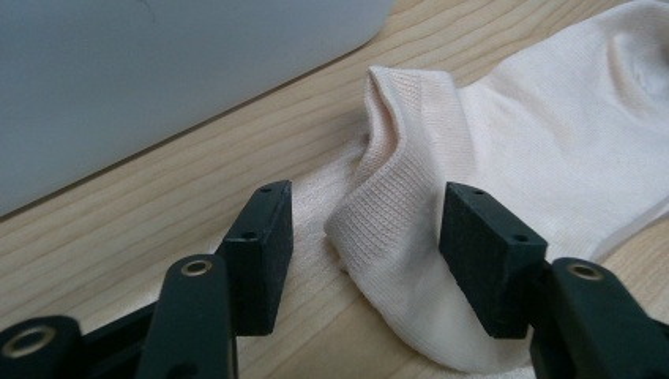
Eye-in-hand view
Question: Estimate, in the real 3D scene, the distance from the ribbed cuff at 395,196 to the spot at pixel 82,48. (in centimeters) Leave out the unit.
Answer: 8.2

Question: Estimate the distance between the camera and the ribbed cuff at 395,196. (in centimeters) Leave out the unit.
Answer: 8.8

Question: How much distance separates the camera from the spot at pixel 82,48 in centimeters? Leave out the unit.
Answer: 7.8

Question: Is the spot at pixel 485,152 or the spot at pixel 81,116 the nearer one?
Answer: spot at pixel 81,116

Question: So how far away from us is the spot at pixel 155,144 in this picture in centimeters? Leave out the unit.
Answer: 12.2

Question: i need the depth for the spot at pixel 234,97
(in centimeters) Leave out the unit.
Answer: 12.6

